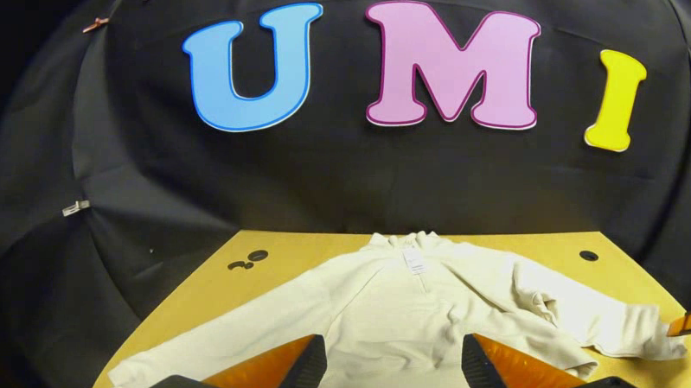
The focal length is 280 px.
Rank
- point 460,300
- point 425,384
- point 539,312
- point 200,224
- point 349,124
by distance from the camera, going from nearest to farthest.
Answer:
point 425,384, point 539,312, point 460,300, point 349,124, point 200,224

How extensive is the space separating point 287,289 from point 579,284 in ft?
1.95

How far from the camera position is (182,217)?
73.8 centimetres

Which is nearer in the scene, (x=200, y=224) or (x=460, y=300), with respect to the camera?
(x=460, y=300)

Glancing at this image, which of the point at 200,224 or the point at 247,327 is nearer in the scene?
the point at 247,327

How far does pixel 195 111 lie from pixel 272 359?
66.6 cm

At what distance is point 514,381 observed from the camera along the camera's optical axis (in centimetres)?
7.4

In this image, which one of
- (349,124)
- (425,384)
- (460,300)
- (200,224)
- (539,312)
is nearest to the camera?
(425,384)

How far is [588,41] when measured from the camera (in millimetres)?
328

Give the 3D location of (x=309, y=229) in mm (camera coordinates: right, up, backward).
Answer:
(-98, -105, -725)

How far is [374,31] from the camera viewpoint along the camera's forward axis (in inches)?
17.51

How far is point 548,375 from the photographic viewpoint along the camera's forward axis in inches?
2.76

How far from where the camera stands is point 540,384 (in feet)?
0.21

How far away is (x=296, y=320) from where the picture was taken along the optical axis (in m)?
0.42

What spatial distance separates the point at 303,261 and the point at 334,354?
0.29m

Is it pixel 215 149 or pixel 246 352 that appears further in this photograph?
pixel 215 149

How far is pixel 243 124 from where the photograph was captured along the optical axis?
1.896 ft

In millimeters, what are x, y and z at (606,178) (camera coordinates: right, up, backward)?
(661, 68, -476)

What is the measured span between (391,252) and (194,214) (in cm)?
58.8

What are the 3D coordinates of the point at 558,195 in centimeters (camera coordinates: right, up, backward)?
(51.9, 0.7, -53.6)

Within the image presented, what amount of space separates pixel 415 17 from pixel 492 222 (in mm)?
562

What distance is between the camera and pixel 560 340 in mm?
253

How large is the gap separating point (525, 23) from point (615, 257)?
68.2cm
